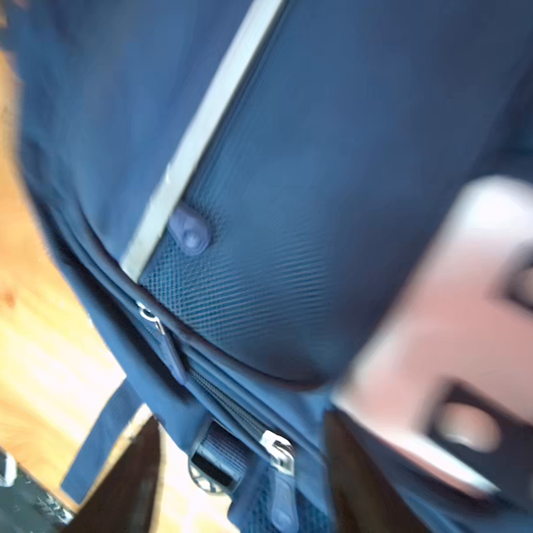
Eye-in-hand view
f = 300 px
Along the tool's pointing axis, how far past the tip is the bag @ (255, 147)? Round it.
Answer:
4 cm along the approach axis.
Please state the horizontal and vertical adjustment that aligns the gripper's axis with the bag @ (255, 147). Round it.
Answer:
Shift 1 cm to the right and 7 cm up.
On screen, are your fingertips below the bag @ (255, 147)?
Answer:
Yes.
